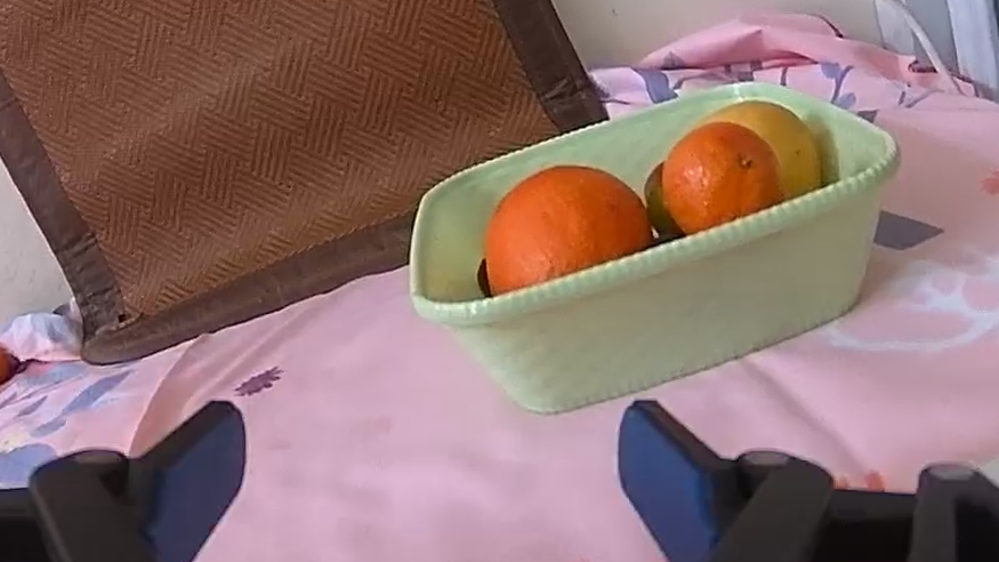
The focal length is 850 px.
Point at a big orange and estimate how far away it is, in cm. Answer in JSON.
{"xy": [570, 217], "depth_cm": 27.1}
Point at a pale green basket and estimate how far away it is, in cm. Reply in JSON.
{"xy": [690, 304], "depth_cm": 24.9}
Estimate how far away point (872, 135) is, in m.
0.258
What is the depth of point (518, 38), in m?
0.532
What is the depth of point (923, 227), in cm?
28.8
